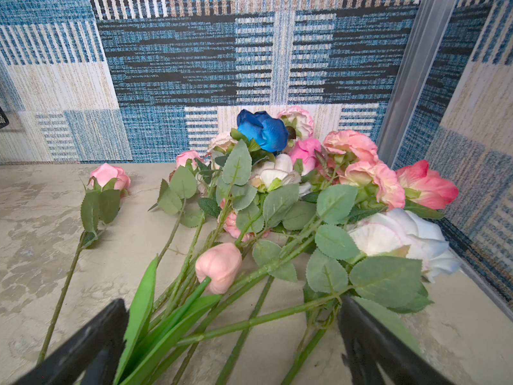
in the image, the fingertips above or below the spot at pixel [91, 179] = Below.
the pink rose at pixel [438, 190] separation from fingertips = 14 inches.
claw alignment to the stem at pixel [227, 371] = Left by 0 inches; down by 4 inches.
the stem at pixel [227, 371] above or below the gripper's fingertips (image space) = Below.
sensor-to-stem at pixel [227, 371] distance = 7 inches.
